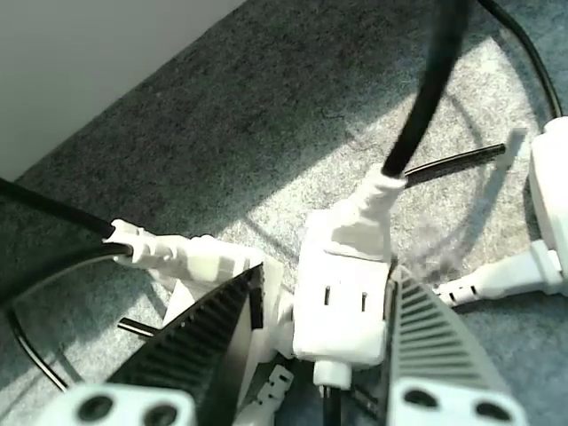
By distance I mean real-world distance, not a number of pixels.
Give me the direct distance from the spot at pixel x=94, y=335 to the spot at pixel x=378, y=53. A rough figure will do. -> 7 in
Distance from the spot at pixel x=493, y=222 to the spot at pixel x=83, y=370? A rough figure will do. -> 7 in
Compare the spot at pixel x=83, y=370 with the spot at pixel x=85, y=71: which one is closer to the camera? -> The spot at pixel x=83, y=370
How far is the spot at pixel x=378, y=53 from me, looking through this camera? A rough figure will do. -> 7 in
How far is the spot at pixel x=269, y=30 from me, looking through this camera? A rough figure will do. -> 8 in
Distance of the spot at pixel x=549, y=153 from the lens? A rough figure will do. -> 5 in
Could you work out the distance between the spot at pixel x=85, y=71 and the spot at pixel x=269, y=30? A rough figure will do. -> 4 in
